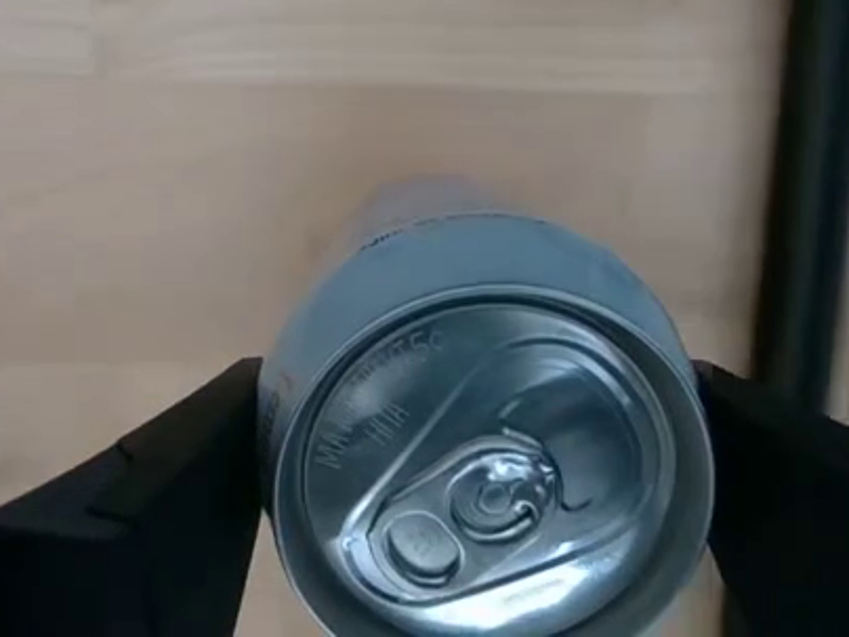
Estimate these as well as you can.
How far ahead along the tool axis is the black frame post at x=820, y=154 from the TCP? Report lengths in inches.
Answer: 4.7 inches.
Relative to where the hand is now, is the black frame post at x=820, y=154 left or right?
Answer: Right.
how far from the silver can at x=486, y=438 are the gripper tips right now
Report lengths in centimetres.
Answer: 2.6 centimetres.
